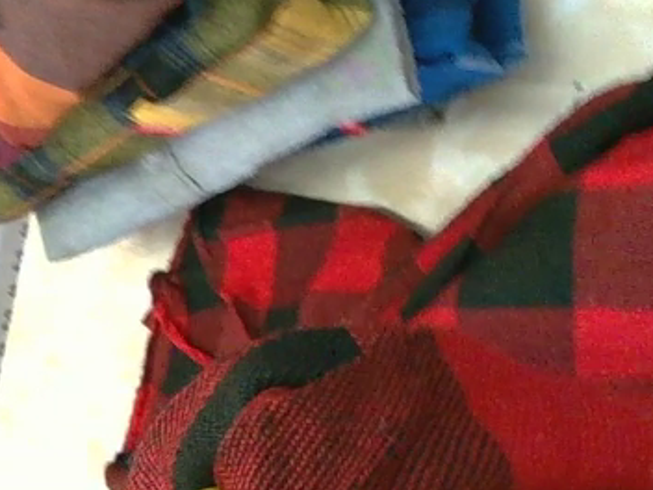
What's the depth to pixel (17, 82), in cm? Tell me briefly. Looking through the camera, pixel (17, 82) is about 23.5 cm away.
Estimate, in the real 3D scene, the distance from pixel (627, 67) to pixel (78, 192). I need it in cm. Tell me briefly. The distance separating pixel (627, 67) and pixel (78, 192) is roughly 26.0 cm.
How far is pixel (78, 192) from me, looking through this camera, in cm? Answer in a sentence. The estimated depth of pixel (78, 192) from the camera is 37.4 cm.
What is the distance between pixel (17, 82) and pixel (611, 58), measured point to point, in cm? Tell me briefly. The distance of pixel (17, 82) from pixel (611, 58) is about 21.9 cm.
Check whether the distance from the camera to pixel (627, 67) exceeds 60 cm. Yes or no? no
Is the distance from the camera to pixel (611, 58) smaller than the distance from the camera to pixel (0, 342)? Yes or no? yes
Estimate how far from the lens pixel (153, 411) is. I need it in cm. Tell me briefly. The distance from the camera to pixel (153, 411) is 43.8 cm.
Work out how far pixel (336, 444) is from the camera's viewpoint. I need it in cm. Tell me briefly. The scene depth at pixel (336, 444) is 7.6 cm.
